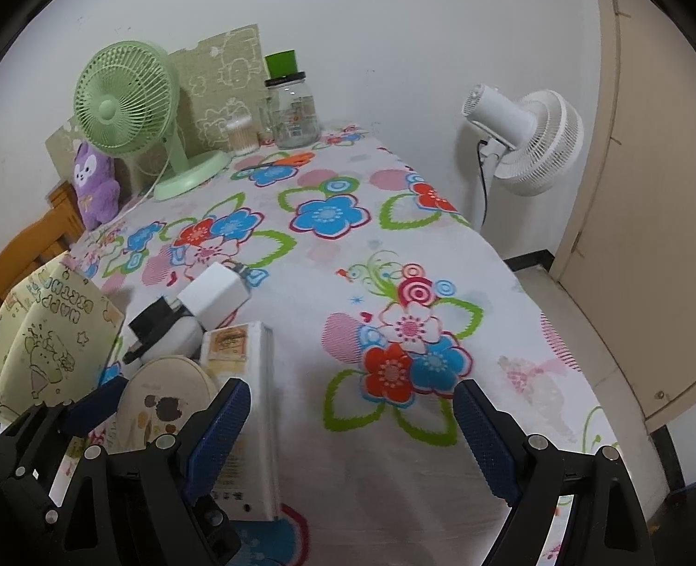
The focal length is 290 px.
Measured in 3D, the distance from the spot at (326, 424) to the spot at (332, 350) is 4.8 cm.
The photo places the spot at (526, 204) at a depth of 87.1 cm.
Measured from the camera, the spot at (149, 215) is 39.8 cm away.
